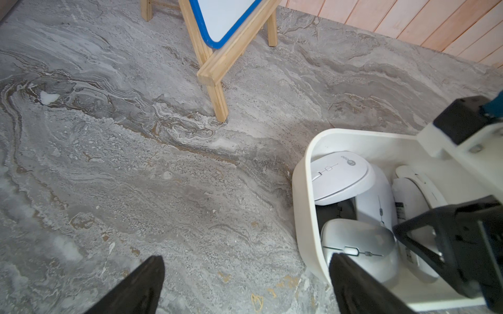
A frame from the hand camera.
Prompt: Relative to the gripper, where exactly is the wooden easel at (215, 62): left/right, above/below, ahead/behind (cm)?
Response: 3.1 centimeters to the left; 9.0 centimeters up; 13.6 centimeters forward

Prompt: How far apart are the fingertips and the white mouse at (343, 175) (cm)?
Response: 15.9 centimeters

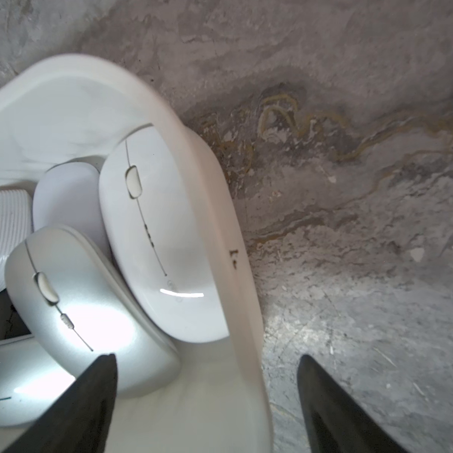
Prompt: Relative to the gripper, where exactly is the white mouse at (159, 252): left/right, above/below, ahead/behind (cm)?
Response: 2.3 centimeters to the left; 2.3 centimeters up; 3.9 centimeters forward

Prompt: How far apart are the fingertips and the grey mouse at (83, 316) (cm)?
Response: 7.1 centimeters

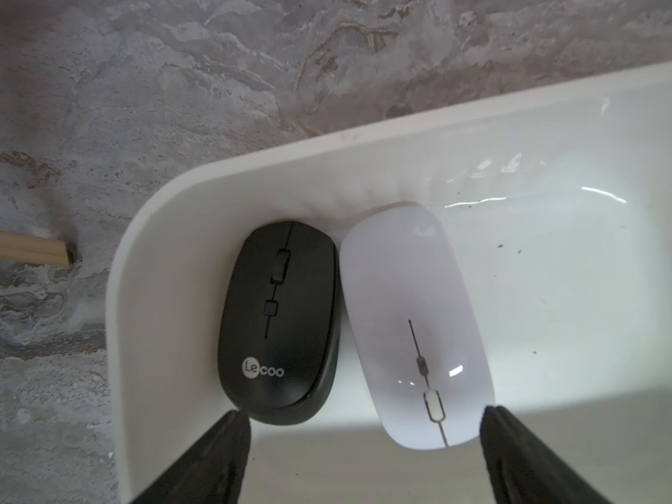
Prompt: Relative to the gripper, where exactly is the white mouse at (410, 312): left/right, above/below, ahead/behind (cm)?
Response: 2.0 centimeters to the right; 1.0 centimeters up; 4.1 centimeters forward

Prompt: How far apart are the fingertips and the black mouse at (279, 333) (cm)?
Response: 5.4 centimeters

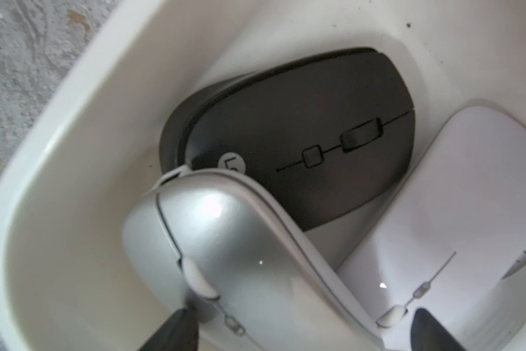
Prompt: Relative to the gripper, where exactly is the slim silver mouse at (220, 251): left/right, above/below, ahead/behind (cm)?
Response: 2.4 centimeters to the left; 2.6 centimeters up; 0.2 centimeters forward

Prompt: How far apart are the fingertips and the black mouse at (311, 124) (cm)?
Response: 6.0 centimeters

